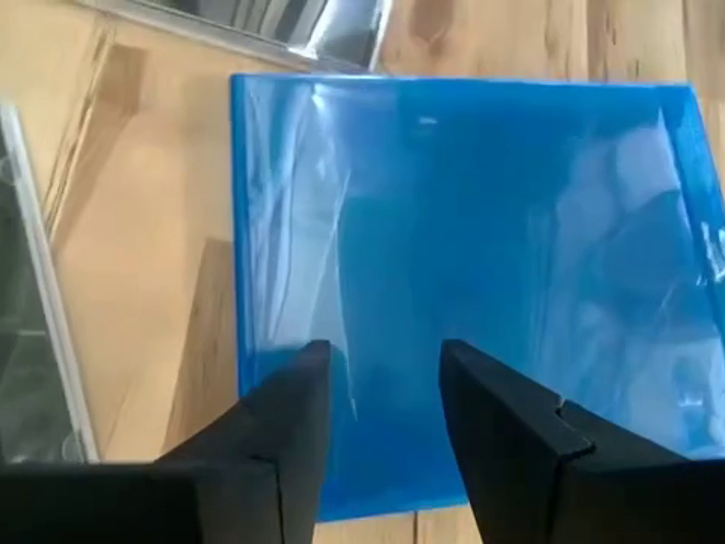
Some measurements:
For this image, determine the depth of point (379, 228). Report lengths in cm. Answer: Maybe 16 centimetres.
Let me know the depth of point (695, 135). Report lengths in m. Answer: Maybe 0.19 metres.
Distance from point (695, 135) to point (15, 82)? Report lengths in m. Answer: I'd say 0.24 metres.
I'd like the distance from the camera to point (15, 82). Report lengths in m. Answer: Its depth is about 0.16 metres.
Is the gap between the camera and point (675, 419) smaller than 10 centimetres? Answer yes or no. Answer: no
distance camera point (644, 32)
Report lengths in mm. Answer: About 209 millimetres.
